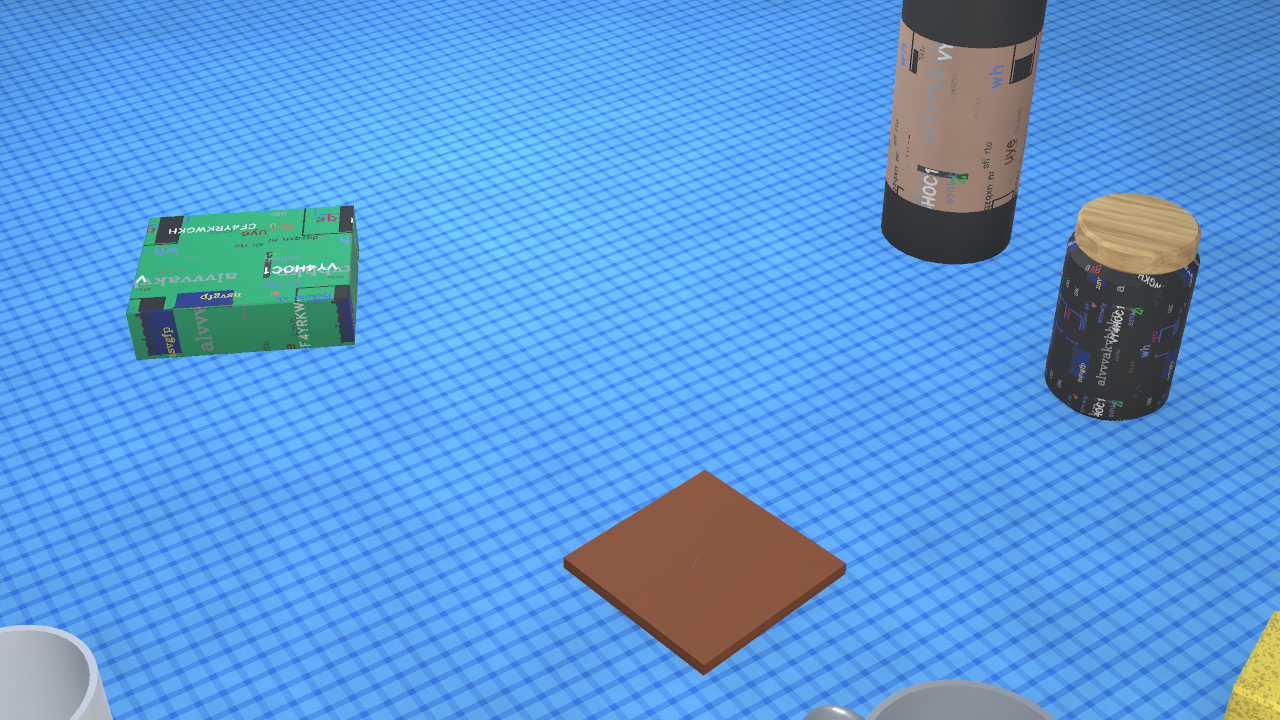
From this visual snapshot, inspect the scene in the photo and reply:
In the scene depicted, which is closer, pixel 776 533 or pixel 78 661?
pixel 78 661

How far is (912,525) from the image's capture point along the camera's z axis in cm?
85.7

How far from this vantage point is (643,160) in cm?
118.2

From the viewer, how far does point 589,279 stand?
1.053 meters

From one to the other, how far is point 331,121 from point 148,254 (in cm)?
26.0

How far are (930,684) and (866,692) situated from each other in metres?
0.152

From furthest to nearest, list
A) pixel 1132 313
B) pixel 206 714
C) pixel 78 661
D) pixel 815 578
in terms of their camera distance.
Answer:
pixel 1132 313 > pixel 815 578 > pixel 206 714 > pixel 78 661

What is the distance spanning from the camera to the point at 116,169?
1175mm

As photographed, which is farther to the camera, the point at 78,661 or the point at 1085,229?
the point at 1085,229

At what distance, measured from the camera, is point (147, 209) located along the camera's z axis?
112.8cm

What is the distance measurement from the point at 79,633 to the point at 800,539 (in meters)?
0.366

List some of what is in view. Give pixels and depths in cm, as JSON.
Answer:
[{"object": "box", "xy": [245, 283], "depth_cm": 98.6}]

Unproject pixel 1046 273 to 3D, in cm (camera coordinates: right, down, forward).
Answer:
(26.7, -5.7, 105.6)

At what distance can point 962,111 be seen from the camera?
1000mm

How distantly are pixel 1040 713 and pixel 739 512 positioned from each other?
27.6 cm

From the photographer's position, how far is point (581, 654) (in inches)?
30.82

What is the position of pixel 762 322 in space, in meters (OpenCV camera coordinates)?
(0.077, -0.024, 1.012)

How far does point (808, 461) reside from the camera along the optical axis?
90.1 cm
